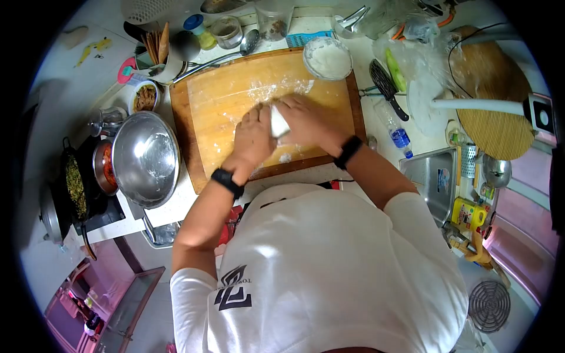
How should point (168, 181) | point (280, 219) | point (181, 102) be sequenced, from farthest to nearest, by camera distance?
point (168, 181)
point (181, 102)
point (280, 219)

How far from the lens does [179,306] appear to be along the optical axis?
18.5 cm

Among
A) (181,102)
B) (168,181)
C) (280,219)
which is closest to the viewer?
(280,219)

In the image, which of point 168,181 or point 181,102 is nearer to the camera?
point 181,102

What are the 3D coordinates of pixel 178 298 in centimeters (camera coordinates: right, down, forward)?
(-16.4, 16.1, 19.5)

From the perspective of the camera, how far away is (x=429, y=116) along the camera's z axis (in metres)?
0.519

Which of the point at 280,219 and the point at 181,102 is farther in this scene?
the point at 181,102

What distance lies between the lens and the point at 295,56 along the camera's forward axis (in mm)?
423

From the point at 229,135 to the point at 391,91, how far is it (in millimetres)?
557

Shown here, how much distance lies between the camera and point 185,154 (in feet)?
1.604

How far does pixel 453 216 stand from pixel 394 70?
86.4 cm

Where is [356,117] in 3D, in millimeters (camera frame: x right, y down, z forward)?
(207, -220, 495)

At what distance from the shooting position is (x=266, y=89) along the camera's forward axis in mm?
439

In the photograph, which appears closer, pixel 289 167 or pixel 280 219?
pixel 280 219

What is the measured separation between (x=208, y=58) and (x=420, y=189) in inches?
49.01

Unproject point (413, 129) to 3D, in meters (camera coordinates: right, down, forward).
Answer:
(0.479, -0.228, 0.548)

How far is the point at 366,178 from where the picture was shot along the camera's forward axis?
1.081 ft

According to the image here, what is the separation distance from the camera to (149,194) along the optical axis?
49.9 centimetres

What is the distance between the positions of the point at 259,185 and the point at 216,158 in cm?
16.2

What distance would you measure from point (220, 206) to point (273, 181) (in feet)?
0.923

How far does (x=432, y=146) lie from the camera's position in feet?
1.938

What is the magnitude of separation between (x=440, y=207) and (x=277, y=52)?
1134 millimetres

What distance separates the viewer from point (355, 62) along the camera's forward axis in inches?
18.55
